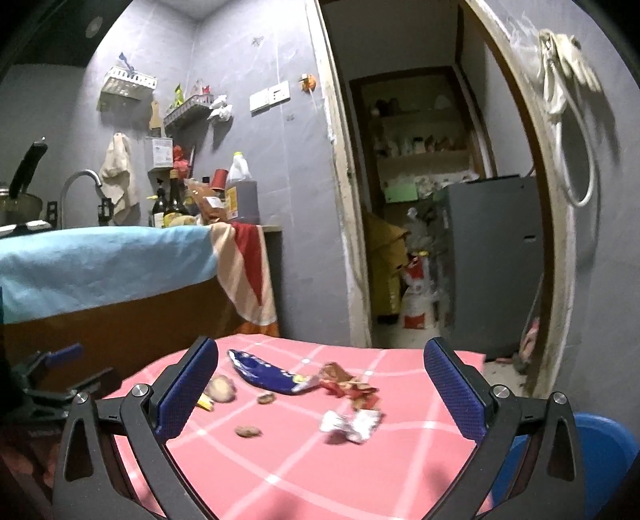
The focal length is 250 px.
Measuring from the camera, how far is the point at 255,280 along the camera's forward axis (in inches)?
25.53

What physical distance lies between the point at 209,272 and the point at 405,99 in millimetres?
2101

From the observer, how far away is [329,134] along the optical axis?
2.306 feet

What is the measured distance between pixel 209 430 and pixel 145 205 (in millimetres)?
956

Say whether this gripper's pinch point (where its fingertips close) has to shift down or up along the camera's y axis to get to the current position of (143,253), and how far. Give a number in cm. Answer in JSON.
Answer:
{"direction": "up", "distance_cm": 6.0}

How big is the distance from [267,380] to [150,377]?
0.611ft

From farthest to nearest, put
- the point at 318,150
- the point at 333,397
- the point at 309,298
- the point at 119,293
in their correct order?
the point at 309,298
the point at 318,150
the point at 119,293
the point at 333,397

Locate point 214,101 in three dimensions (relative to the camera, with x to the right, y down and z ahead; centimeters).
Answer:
(-43.5, -69.9, 80.2)

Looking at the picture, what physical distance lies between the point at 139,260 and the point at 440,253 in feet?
4.482

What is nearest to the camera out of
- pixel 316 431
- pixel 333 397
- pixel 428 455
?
pixel 428 455

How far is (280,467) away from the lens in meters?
0.160

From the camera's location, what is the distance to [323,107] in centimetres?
69.1

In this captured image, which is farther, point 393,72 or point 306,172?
point 393,72

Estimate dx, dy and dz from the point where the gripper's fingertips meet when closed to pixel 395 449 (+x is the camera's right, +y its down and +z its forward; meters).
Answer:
(0.065, 0.120, 0.031)

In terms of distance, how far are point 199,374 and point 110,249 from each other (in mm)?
357

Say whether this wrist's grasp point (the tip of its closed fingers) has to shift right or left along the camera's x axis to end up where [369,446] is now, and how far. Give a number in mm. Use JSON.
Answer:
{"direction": "right", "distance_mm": 45}

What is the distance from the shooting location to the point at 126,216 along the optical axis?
0.737 m

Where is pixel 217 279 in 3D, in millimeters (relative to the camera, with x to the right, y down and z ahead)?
(-233, 29, 538)

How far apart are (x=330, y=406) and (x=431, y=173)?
1927 millimetres

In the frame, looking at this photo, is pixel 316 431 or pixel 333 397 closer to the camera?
pixel 316 431

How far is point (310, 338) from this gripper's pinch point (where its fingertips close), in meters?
0.736

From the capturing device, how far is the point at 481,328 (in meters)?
0.912

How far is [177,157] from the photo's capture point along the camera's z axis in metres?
0.893

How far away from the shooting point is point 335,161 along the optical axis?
0.714m

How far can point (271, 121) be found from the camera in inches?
30.12

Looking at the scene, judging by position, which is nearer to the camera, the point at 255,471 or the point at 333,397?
the point at 255,471

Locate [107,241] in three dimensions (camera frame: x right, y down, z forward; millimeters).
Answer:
(-338, -41, 286)
